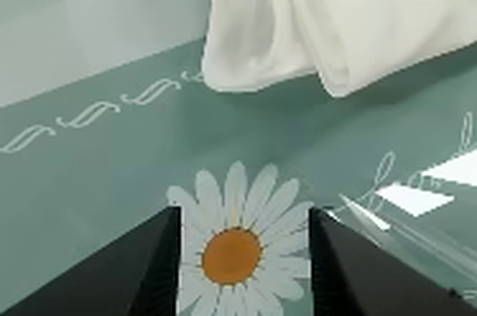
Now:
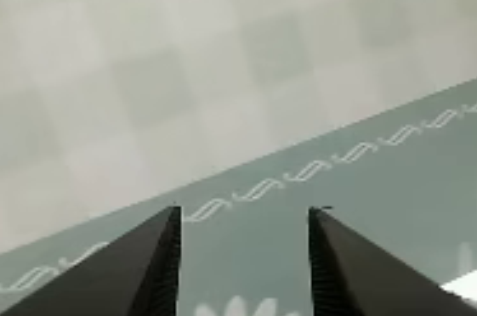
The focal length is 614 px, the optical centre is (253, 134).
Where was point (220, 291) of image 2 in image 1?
[221, 157]
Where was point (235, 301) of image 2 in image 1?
[236, 167]
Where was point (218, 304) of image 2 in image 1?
[218, 170]
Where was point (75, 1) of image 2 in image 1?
out of view
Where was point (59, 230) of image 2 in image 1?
[53, 89]
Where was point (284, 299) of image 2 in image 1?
[285, 166]
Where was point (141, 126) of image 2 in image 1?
out of view
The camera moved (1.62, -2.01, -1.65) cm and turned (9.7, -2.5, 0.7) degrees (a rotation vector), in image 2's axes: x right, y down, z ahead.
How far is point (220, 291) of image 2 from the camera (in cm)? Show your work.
In image 1: (221, 157)
Lens distortion: small
Corrected for the turn = (221, 157) rotated by (-9.7, 2.5, -0.7) degrees = (248, 263)
Disparity in x = 248 - 220 = 28 px
Pixels from centre = 248 - 253 = -5 px
Depth = (focal length · move right - pixels from centre · move ahead) / disparity = (614 · 1.62 - (-5) · (-1.65)) / 28 = (994.68 - 8.25) / 28 = 986.43 / 28 = 35.2 cm
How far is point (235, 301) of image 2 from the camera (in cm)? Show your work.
In image 1: (236, 167)
Lens distortion: small
Corrected for the turn = (236, 167) rotated by (-9.7, 2.5, -0.7) degrees = (264, 273)
Disparity in x = 264 - 235 = 29 px
Pixels from centre = 264 - 253 = 11 px
Depth = (focal length · move right - pixels from centre · move ahead) / disparity = (614 · 1.62 - 11 · (-1.65)) / 29 = (994.68 - (-18.15)) / 29 = 1012.83 / 29 = 34.9 cm
